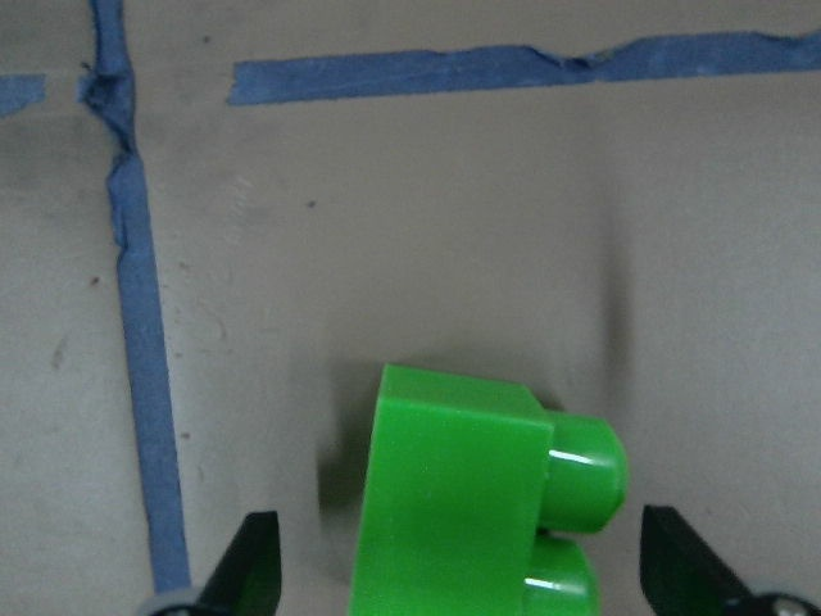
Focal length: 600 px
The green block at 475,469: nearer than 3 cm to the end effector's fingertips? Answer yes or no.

No.

